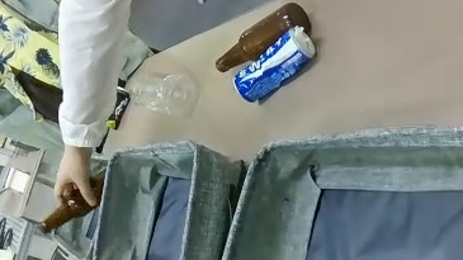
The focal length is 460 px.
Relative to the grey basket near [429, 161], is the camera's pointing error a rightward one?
no
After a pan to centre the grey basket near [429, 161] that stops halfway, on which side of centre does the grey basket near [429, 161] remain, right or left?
right
